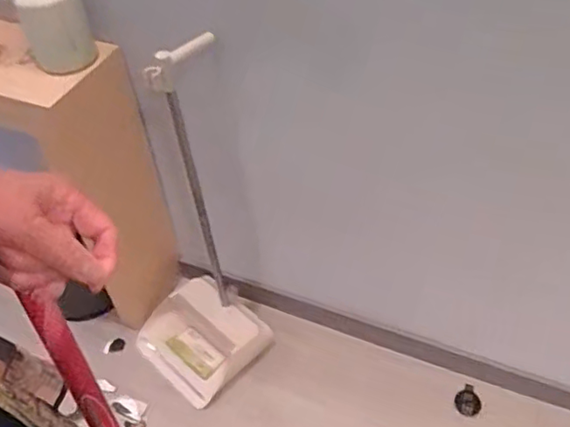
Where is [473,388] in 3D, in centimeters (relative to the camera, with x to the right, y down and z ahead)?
(42.7, 39.6, 134.4)

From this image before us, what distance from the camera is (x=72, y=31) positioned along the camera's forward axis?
1.01m

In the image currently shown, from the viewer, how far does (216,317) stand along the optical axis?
4.832 feet

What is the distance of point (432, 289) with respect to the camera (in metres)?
1.05

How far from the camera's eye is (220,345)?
1433mm

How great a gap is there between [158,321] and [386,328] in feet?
1.85

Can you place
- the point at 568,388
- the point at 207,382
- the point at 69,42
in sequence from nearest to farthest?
the point at 69,42 → the point at 568,388 → the point at 207,382

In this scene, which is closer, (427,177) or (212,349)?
(427,177)

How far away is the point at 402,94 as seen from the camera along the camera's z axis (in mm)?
674

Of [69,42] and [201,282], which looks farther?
[201,282]

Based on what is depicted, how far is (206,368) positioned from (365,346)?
0.39 metres

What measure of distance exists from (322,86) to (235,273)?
82.3 cm

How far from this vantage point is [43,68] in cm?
107.4

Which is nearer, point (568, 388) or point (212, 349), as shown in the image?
point (568, 388)

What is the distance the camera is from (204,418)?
1.34 m

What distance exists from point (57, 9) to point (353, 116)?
555mm

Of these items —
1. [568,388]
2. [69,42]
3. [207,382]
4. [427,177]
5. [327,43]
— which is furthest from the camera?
[207,382]

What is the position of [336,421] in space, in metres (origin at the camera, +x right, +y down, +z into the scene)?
(0.114, 0.462, 1.318)

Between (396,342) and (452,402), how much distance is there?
0.18m

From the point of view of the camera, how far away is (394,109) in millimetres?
707

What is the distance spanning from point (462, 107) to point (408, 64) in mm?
79

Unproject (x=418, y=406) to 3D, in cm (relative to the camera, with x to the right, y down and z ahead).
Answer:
(30.0, 43.3, 133.2)

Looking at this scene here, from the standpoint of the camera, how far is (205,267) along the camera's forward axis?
5.043 ft
